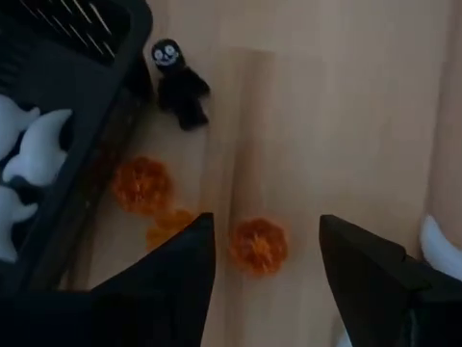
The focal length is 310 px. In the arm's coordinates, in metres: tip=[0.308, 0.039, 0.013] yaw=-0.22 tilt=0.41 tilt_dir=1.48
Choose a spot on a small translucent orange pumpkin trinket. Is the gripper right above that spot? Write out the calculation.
Small translucent orange pumpkin trinket: at (259, 246)
Where the gripper would land: (275, 226)
Error right in the image ≈ -0.006 m
Error up in the image ≈ -0.008 m
Image right, in the arm's axes = (cos(yaw), sin(yaw)) = (cos(-0.22), sin(-0.22)) = (0.976, -0.218)
Image up, in the arm's axes = (-sin(yaw), cos(yaw)) = (0.218, 0.976)
Move = error right × image right + error up × image up = -0.006 × (0.976, -0.218) + (-0.008) × (0.218, 0.976) = (-0.008, -0.006) m
Goal = tip + move = (0.308, 0.039) + (-0.008, -0.006) = (0.300, 0.033) m
Length of the move = √((-0.008)² + (-0.006)²) = 0.010 m
Lined up (within 0.02 m)? 0.010 < 0.02, so yes
